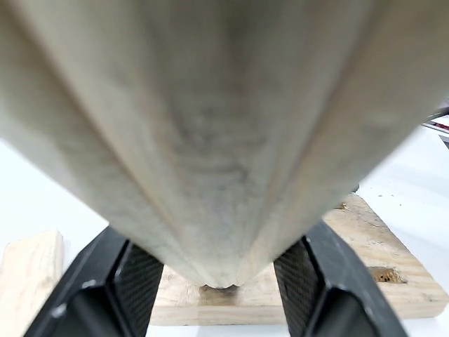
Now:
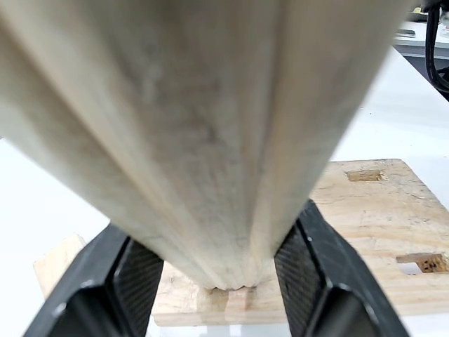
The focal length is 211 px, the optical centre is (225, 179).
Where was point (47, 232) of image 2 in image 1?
[42, 212]
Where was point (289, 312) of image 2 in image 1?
on the gripper
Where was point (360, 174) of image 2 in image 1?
hidden
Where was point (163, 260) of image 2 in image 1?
on the gripper
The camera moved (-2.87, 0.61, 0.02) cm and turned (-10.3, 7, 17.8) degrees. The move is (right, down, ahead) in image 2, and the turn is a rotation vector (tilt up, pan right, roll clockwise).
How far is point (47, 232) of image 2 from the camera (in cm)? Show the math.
Same point in image 1: (42, 212)
Lens distortion: small
With the camera's turn undone = (42, 212) rotated by (10.3, -7, -17.8) degrees = (16, 239)
Disparity in x = 16 - 47 = -31 px
Pixels from centre = 16 - 225 = -209 px
Depth = (focal length * move right - pixels from centre * move ahead) / disparity = (211 * (-2.87) - (-209) * 0.02) / (-31) = (-605.57 - (-4.18)) / (-31) = -601.39 / (-31) = 19.4 cm
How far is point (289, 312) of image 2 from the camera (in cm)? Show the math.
Same point in image 1: it moves with the camera, so can't triangulate
Depth by eye ~ 6.8 cm
